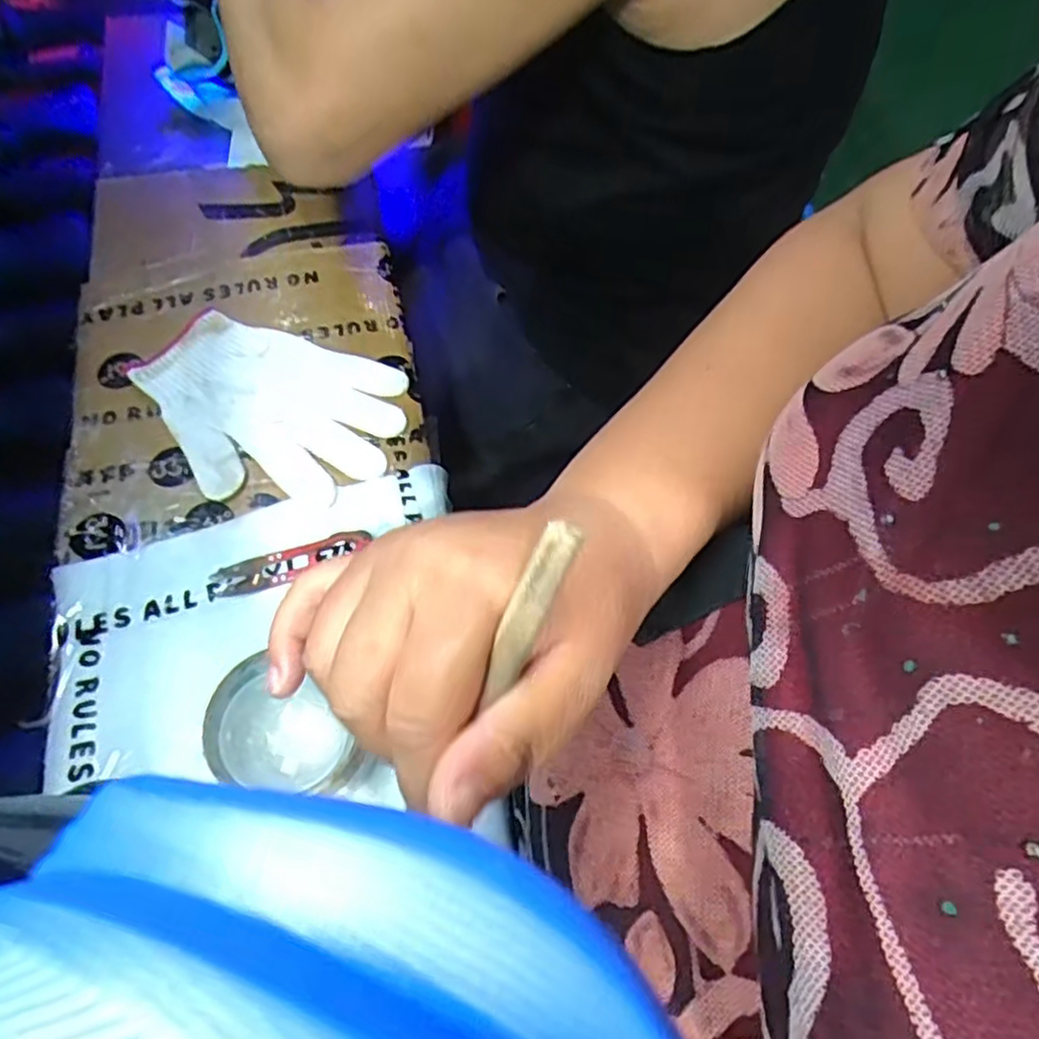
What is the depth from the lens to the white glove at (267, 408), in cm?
51.5
